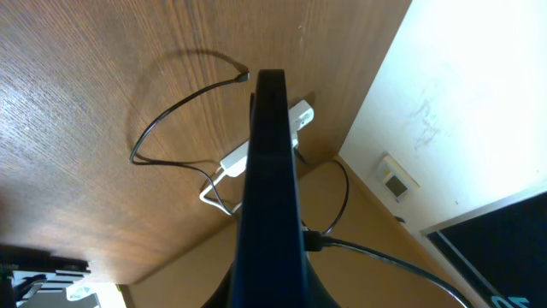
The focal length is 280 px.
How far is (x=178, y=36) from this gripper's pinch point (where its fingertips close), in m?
0.252

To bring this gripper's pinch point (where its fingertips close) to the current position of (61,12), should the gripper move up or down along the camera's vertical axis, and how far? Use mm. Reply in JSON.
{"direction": "up", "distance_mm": 138}

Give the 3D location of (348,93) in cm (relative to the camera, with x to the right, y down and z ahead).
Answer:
(17.2, -14.1, 64.4)

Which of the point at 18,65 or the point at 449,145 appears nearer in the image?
the point at 18,65

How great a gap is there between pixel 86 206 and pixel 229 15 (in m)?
0.330

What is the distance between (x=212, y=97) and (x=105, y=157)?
0.154 metres

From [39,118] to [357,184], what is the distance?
909mm

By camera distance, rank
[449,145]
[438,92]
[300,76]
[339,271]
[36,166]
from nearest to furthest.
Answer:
[36,166]
[300,76]
[438,92]
[449,145]
[339,271]

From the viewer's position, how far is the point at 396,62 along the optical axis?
0.589m

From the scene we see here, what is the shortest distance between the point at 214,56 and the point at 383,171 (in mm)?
680

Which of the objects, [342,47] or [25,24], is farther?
[342,47]

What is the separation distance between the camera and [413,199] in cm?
79.7

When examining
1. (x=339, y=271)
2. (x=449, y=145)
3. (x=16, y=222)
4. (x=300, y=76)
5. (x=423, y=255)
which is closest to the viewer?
(x=16, y=222)

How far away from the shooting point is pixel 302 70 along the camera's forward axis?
0.456 metres

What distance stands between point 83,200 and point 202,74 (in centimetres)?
24.3

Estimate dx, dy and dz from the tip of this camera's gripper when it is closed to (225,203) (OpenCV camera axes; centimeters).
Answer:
(-12.6, 9.2, 62.5)

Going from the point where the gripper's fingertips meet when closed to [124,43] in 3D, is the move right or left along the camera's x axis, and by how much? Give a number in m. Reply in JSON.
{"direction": "left", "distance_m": 0.133}

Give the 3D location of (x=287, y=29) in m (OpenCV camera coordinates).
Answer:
(0.017, -0.162, 0.360)

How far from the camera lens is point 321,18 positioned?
0.384 metres

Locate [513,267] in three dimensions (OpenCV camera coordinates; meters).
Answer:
(0.555, 0.262, 0.638)

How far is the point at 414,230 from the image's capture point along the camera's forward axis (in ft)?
2.906

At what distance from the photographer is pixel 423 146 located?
654 mm

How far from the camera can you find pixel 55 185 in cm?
32.8

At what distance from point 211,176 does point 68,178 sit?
10.08 inches

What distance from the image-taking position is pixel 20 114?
241 mm

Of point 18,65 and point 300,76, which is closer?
point 18,65

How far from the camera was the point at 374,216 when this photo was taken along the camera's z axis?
3.098 feet
